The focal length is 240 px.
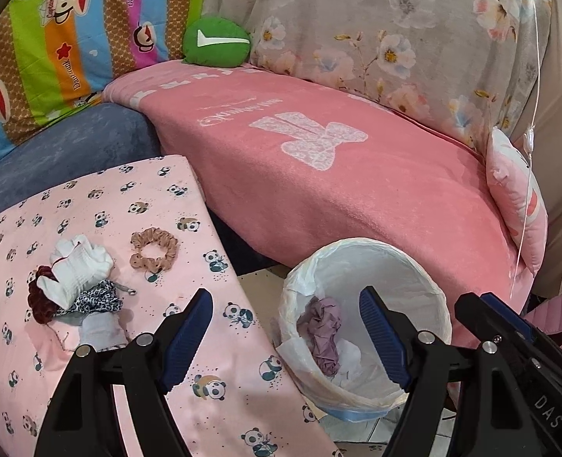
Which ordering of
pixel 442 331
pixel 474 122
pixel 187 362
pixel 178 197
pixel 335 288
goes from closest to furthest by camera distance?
1. pixel 187 362
2. pixel 442 331
3. pixel 178 197
4. pixel 335 288
5. pixel 474 122

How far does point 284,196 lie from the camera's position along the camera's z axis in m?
0.435

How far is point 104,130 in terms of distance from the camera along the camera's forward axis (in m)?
0.544

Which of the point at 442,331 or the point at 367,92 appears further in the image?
the point at 367,92

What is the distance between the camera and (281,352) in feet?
0.750

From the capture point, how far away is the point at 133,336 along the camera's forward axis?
213 mm

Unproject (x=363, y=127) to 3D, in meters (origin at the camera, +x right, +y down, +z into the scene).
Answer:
(0.229, -0.283, 0.602)

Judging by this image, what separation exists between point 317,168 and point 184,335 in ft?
1.242

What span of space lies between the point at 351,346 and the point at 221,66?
123.3 cm

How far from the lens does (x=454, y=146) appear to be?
2.236 feet

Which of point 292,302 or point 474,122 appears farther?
point 474,122

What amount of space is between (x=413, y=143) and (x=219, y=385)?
0.736 metres

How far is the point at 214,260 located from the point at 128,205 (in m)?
0.190

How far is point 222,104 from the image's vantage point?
1.878 ft

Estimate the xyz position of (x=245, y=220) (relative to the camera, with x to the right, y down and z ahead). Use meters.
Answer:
(-0.080, -0.018, 0.533)

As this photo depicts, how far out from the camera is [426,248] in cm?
33.5

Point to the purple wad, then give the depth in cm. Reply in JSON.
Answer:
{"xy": [324, 334], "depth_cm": 40.6}

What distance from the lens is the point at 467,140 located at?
66.5 cm
